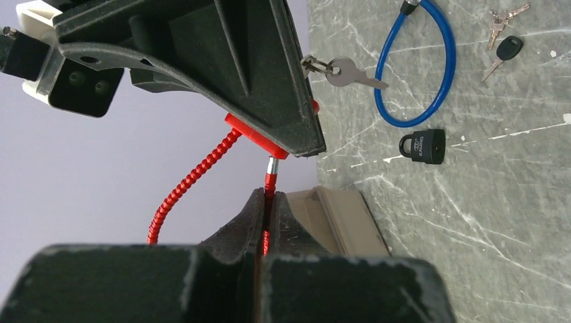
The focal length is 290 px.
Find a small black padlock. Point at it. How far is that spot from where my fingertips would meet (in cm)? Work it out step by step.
Where the fingertips would meet: pixel (272, 197), depth ≈ 14.9 cm
Small black padlock: pixel (427, 146), depth ≈ 46.6 cm
Ahead = object depth − fingertip depth = 46.6 − 14.9 = 31.7 cm
Right of the fingertips ≈ 23.5 cm
Down from the fingertips ≈ -4.5 cm
Total distance = √(ahead² + right² + down²) = √(31.7² + 23.5² + (-4.5)²) = 39.7 cm
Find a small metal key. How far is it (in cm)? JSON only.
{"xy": [510, 46], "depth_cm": 37.6}
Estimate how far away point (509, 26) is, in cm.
38.1
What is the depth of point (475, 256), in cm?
42.2
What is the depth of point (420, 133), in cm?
48.6
